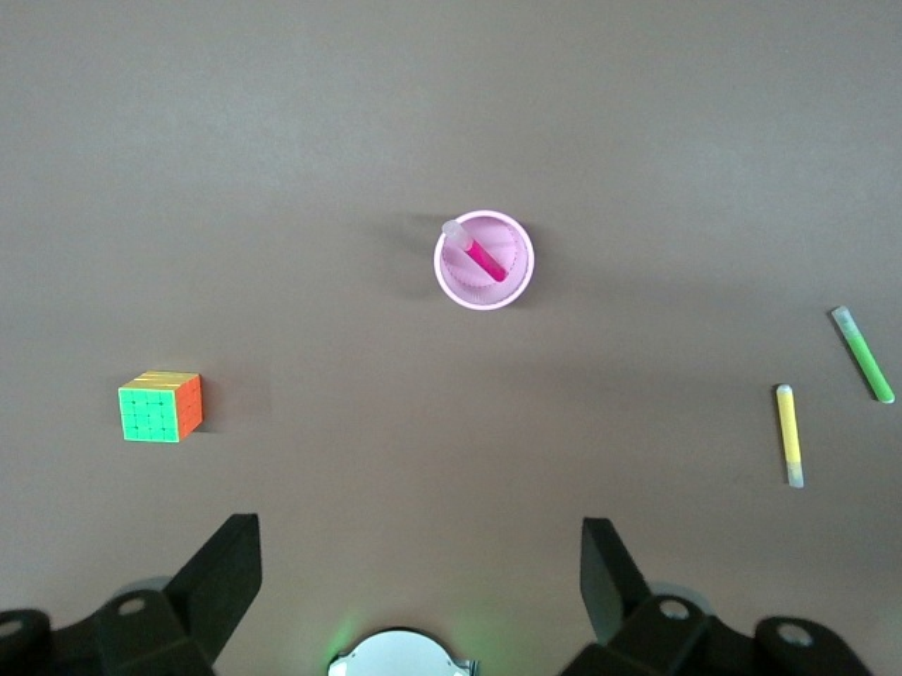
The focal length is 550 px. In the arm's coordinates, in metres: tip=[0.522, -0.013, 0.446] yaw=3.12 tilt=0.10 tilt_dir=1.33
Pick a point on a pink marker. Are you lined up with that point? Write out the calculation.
Pink marker: pixel (453, 228)
Going straight down, the gripper lands at: (454, 323)
Error right in the picture ~ 0.003 m
Error up in the picture ~ 0.100 m
Picture right, in the arm's axes = (cos(yaw), sin(yaw)) = (cos(3.12), sin(3.12)) = (-1.000, 0.022)
Picture up, in the arm's axes = (-sin(yaw), cos(yaw)) = (-0.022, -1.000)
Move = error right * picture right + error up * picture up = 0.003 * (-1.000, 0.022) + 0.100 * (-0.022, -1.000) = (-0.005, -0.100) m
New position = tip + move = (0.522, -0.013) + (-0.005, -0.100) = (0.517, -0.113) m
Length of the move = sqrt((-0.005)**2 + (-0.100)**2) = 0.100 m
Lined up (within 0.02 m)? 0.100 >= 0.02, so no
